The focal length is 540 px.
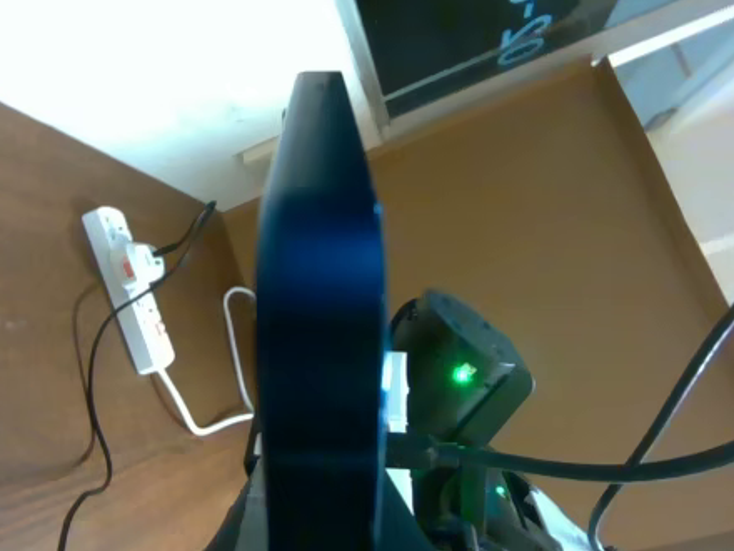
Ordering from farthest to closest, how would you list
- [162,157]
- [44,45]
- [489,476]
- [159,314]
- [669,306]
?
[669,306]
[162,157]
[159,314]
[44,45]
[489,476]

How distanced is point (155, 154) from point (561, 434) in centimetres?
80.5

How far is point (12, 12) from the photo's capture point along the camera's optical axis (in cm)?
45.3

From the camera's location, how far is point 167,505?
1.935ft

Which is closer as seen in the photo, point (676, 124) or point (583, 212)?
point (583, 212)

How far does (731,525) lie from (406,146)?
83.6 cm

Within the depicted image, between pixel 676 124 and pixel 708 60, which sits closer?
pixel 708 60

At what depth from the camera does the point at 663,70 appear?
1.460m

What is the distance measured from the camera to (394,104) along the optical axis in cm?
101.8

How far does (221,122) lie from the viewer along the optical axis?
2.535ft

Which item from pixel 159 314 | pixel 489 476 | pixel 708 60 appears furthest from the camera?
pixel 708 60

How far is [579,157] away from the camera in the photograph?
0.993 m

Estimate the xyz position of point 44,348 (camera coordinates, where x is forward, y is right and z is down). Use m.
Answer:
(0.490, -0.306, 0.069)

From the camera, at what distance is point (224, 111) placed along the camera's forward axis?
0.747 meters

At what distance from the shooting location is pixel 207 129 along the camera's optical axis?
77.4 cm

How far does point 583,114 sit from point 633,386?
482mm

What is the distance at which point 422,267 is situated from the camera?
3.395 ft

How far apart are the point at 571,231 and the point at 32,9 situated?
33.67 inches

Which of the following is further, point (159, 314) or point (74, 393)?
point (159, 314)

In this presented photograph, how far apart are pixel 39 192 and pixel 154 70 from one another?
189 mm

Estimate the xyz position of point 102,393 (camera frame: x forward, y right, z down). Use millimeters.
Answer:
(547, -277, 124)

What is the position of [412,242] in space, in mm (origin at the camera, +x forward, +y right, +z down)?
(1043, 85, -62)

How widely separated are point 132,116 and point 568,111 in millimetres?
748
